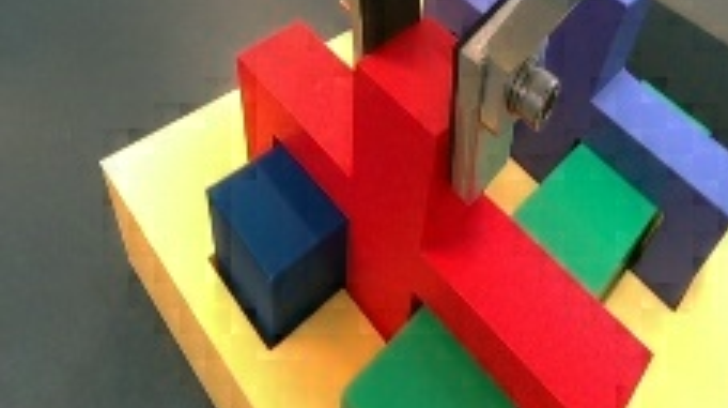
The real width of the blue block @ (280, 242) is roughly 4.5 cm.
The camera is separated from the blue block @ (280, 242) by 16.2 cm.
